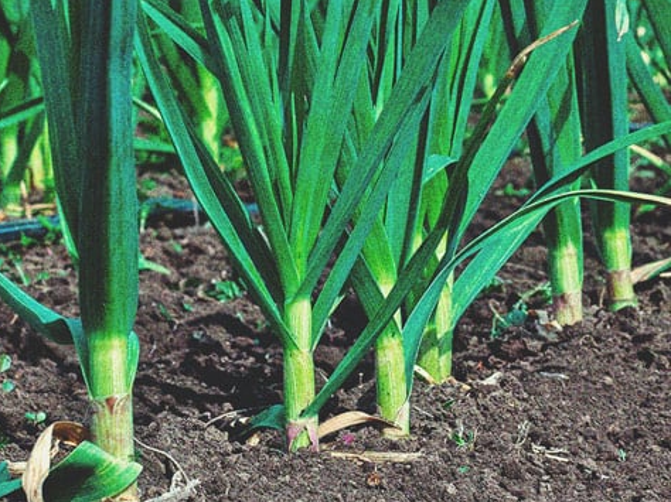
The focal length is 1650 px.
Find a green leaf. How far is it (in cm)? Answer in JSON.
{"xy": [12, 290], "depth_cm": 81.3}
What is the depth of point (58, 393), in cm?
102.4
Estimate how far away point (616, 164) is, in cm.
107.4
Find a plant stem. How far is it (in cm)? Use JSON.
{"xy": [299, 376], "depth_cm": 88.8}
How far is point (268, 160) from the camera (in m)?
0.883
